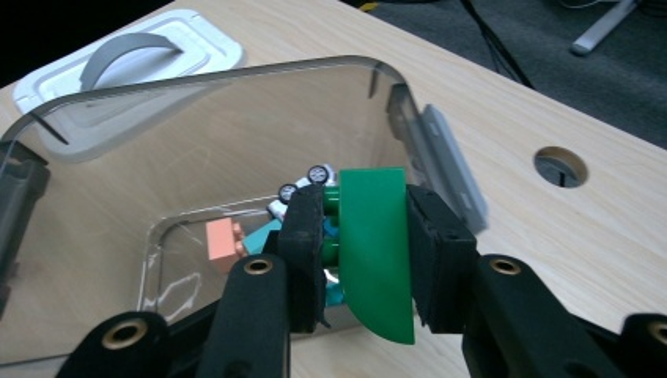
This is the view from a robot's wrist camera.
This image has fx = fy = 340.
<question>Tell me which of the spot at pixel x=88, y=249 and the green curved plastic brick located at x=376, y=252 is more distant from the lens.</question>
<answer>spot at pixel x=88, y=249</answer>
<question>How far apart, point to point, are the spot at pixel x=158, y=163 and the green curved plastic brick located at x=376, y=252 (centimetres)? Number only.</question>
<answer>23.6</answer>
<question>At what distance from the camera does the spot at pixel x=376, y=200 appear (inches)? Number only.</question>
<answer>3.8</answer>
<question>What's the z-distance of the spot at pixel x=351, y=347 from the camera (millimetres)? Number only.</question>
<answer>249</answer>
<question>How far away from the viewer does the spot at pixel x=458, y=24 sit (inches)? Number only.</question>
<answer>58.5</answer>
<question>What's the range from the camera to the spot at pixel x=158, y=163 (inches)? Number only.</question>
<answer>10.7</answer>
